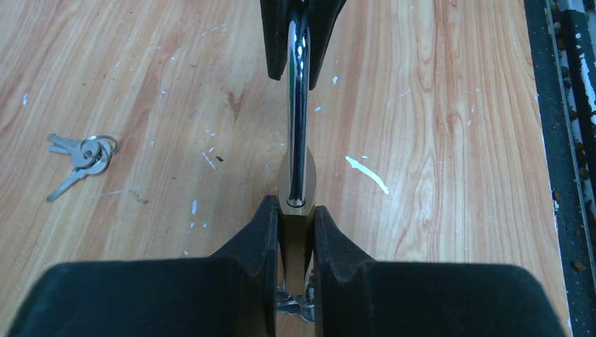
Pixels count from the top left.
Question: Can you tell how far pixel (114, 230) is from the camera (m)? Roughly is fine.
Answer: 0.18 m

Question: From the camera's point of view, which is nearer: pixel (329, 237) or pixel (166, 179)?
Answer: Pixel (329, 237)

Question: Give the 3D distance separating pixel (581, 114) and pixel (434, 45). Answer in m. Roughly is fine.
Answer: 0.11 m

